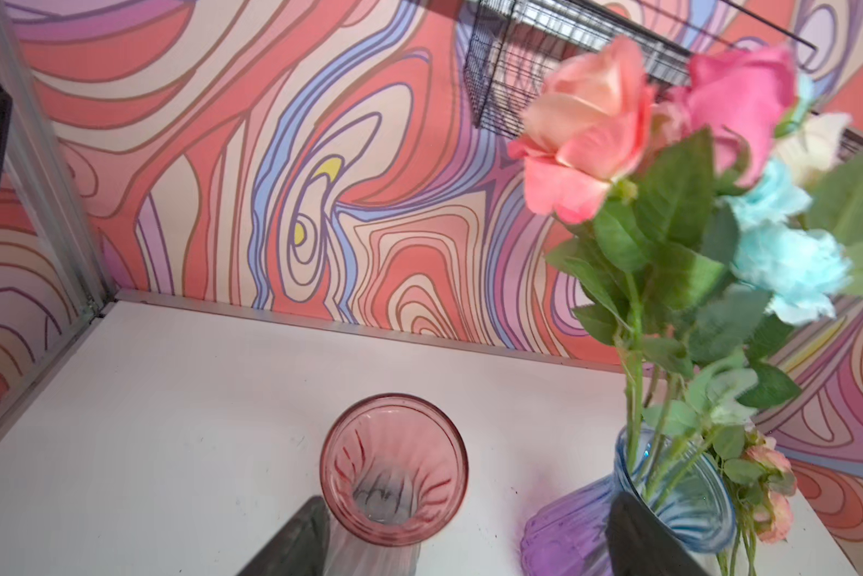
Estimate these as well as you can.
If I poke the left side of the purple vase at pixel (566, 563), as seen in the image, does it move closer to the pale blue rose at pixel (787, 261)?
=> Yes
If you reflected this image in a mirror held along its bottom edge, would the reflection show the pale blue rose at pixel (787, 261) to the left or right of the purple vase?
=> Right
